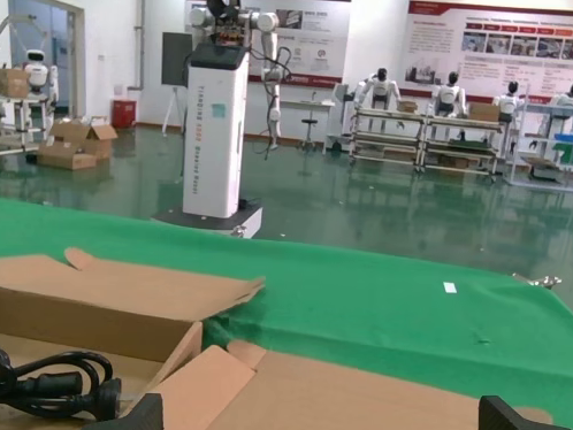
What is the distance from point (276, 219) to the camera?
11.999 feet

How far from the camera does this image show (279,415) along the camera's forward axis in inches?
14.89

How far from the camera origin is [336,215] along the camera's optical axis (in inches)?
154.21

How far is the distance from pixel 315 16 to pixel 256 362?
21.701ft

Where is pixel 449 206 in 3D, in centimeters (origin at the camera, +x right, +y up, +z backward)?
(163.5, 8.6, -452.4)

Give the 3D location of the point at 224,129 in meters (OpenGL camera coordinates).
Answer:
(-0.341, 0.475, -2.505)

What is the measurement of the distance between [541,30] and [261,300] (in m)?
6.945

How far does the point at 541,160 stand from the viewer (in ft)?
19.075

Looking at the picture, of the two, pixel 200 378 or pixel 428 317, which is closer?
pixel 200 378

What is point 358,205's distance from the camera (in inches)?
169.13

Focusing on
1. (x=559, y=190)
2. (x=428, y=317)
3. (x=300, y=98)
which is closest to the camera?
(x=428, y=317)

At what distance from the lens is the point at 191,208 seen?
8.698ft

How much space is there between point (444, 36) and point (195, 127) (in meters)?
5.000

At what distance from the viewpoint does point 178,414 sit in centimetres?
33.2

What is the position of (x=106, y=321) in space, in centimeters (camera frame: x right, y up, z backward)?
(-18.6, -11.0, -46.2)

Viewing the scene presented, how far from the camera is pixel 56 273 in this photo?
1.929ft

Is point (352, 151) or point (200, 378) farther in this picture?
point (352, 151)

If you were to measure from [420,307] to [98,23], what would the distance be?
6895 millimetres

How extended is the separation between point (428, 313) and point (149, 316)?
0.376 m

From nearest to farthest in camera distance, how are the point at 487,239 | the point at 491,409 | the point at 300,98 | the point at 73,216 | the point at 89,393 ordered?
the point at 491,409 → the point at 89,393 → the point at 73,216 → the point at 487,239 → the point at 300,98

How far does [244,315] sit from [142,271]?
188mm

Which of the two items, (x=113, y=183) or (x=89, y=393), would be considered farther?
(x=113, y=183)

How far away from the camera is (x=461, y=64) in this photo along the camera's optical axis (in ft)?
20.570
